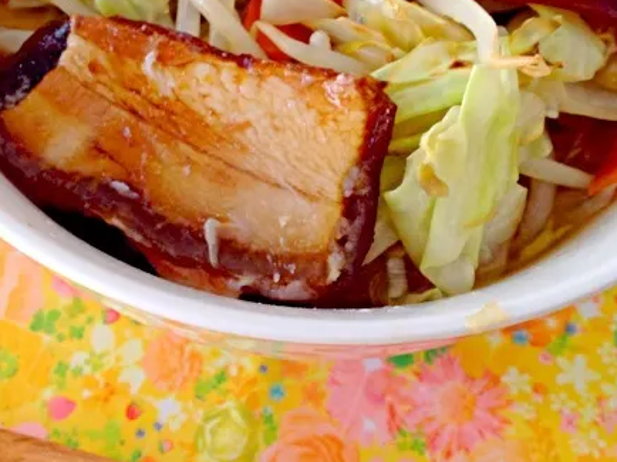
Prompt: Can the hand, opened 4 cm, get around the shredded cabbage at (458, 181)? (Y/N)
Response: Y

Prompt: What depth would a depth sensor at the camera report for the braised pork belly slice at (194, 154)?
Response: 29.9 cm

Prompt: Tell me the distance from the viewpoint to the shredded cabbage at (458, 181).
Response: 29.6 cm

